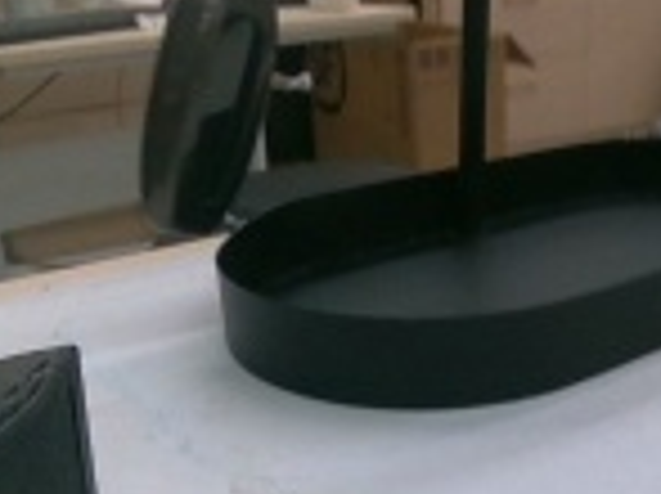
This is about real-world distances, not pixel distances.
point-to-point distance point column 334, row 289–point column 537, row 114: 274.1cm
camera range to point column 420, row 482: 25.2cm
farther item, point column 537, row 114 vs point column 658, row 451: point column 537, row 114
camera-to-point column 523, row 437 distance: 27.0cm
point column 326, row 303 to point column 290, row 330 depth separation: 8.2cm
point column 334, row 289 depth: 39.7cm
